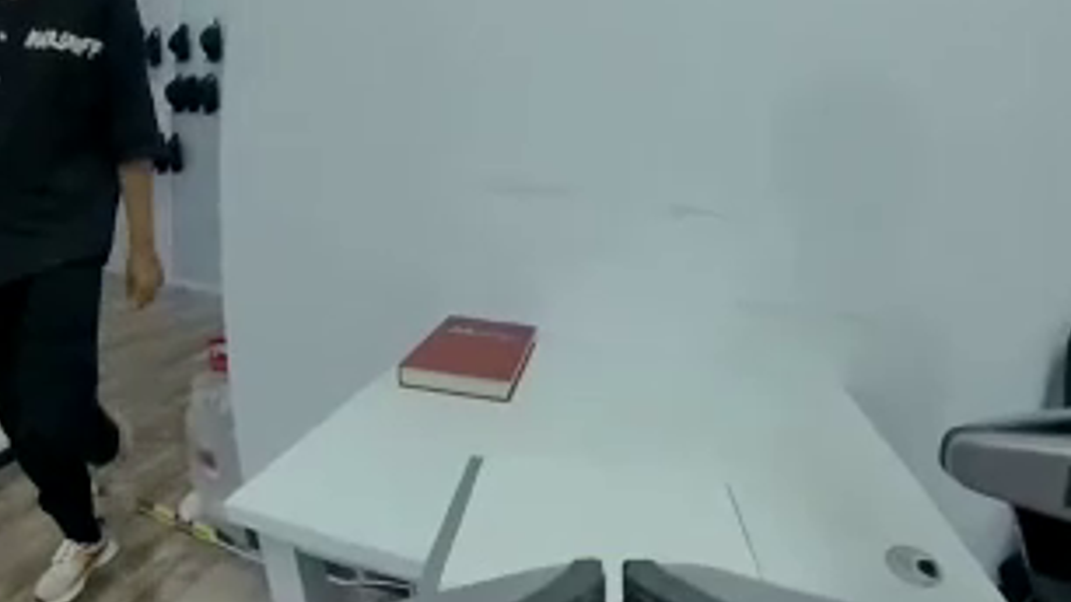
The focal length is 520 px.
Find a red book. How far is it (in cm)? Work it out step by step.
Location: (474, 355)
Opposite edges: (417, 348), (528, 365)
Apparent size = sqrt((528 - 417)**2 + (365 - 348)**2) = 112 px
Physical size ~ 17.9 cm
Depth = focal length * physical size / apparent size = 520 * 17.9 / 112 = 83.1 cm
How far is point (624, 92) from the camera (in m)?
0.862
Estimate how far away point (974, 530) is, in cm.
100.6
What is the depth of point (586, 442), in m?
0.663
